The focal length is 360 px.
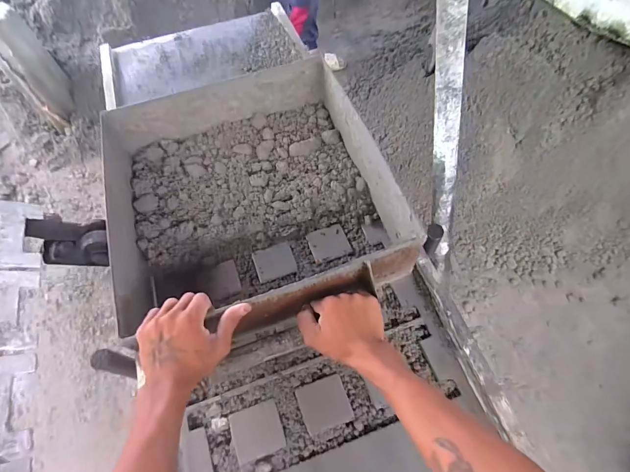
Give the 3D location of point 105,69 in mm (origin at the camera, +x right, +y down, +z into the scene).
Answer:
(-562, -448, 980)

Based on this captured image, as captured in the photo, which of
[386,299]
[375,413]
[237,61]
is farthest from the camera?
[237,61]

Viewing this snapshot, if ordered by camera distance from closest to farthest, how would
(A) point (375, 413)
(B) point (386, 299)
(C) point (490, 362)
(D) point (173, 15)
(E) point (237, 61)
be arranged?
(A) point (375, 413)
(B) point (386, 299)
(E) point (237, 61)
(C) point (490, 362)
(D) point (173, 15)

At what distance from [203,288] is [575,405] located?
4.865 feet

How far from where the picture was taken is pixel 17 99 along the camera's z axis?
203.7cm

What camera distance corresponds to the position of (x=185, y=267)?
669 millimetres

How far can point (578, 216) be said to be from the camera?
1.615 metres

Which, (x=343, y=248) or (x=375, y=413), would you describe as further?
(x=343, y=248)

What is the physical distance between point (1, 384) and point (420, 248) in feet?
2.074

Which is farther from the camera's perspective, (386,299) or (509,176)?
(509,176)

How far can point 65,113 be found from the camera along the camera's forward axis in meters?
1.943

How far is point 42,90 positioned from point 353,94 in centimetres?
160.5

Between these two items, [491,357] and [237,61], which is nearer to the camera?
[237,61]

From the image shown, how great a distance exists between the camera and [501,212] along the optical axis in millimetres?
1566

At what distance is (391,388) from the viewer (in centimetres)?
42.5

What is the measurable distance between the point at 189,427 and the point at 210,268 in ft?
0.856

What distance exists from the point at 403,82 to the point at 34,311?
203.9cm

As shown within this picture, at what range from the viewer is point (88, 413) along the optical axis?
133.3 centimetres

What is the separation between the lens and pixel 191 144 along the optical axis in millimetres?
769

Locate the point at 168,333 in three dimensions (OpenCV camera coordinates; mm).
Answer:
(-177, 118, 439)

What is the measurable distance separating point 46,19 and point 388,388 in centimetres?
263.5

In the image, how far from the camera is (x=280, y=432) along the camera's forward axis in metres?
0.537

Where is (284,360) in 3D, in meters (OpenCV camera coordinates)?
(-0.049, 0.201, 0.588)
